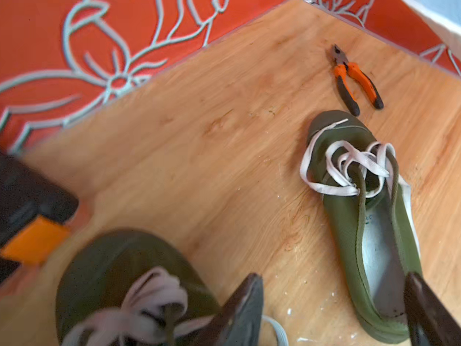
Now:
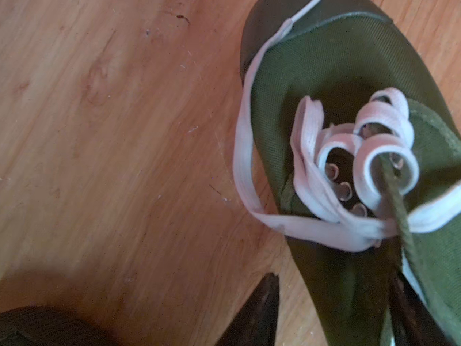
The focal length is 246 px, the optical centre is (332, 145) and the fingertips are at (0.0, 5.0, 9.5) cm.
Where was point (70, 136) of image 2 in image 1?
[191, 149]
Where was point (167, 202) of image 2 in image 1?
[243, 192]
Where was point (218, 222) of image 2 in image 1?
[272, 206]
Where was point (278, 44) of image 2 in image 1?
[329, 129]
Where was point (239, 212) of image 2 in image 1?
[285, 203]
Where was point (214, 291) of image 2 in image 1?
[261, 244]
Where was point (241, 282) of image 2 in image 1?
[279, 239]
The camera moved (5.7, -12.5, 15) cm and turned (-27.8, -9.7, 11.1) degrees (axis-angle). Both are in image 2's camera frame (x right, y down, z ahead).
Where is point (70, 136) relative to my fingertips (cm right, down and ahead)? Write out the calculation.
Match in image 1: (191, 149)
Lens distortion: small
With the camera's turn undone = (191, 149) rotated by (27.8, 9.7, -11.1) degrees = (224, 51)
Shift in x = 224 − 70 = 154 px
Pixels from centre = 224 − 332 = -108 px
Depth = (focal length × move right − pixels from centre × move ahead) / shift = (246 × 5.7 − (-108) × 15) / 154 = (1402.2 − (-1620)) / 154 = 3022.2 / 154 = 19.6 cm
Right of the camera = (x − centre x) × depth / focal length = (70 − 332) × 19.6 / 246 = -20.9 cm
Down from the camera = (y − centre y) × depth / focal length = (136 − 145) × 19.6 / 246 = -0.7 cm
From the fingertips = (right, down, depth) − fingertips = (-20.9, -0.7, 19.6) − (0.0, 5.0, 9.5) = (-20.9, -5.7, 10.1) cm
Is that point where the fingertips would close? no
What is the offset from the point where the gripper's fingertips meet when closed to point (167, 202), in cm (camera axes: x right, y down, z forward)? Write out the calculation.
Match in image 1: (243, 192)
Lens distortion: small
With the camera's turn undone = (243, 192) rotated by (27.8, 9.7, -11.1) degrees = (286, 83)
Shift in x = 286 − 167 = 119 px
Pixels from centre = 286 − 332 = -46 px
Depth = (focal length × move right − pixels from centre × move ahead) / shift = (246 × 5.7 − (-46) × 15) / 119 = (1402.2 − (-690)) / 119 = 2092.2 / 119 = 17.6 cm
Right of the camera ≈ -11.8 cm
Down from the camera ≈ 3.8 cm
From the fingertips = (right, down, depth) − fingertips = (-11.8, 3.8, 17.6) − (0.0, 5.0, 9.5) = (-11.8, -1.2, 8.1) cm
Is that point where the fingertips would close? no
